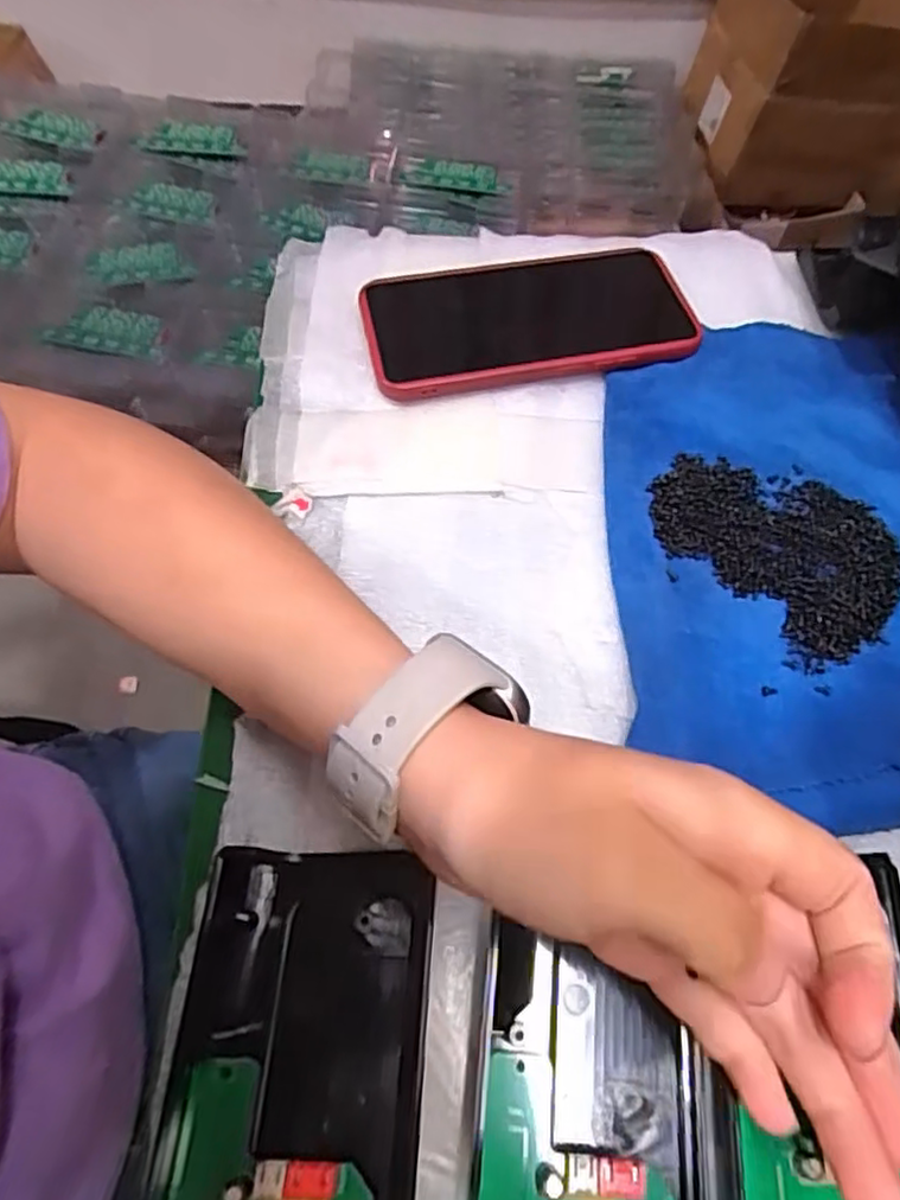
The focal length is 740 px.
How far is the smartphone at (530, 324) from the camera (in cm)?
37.7
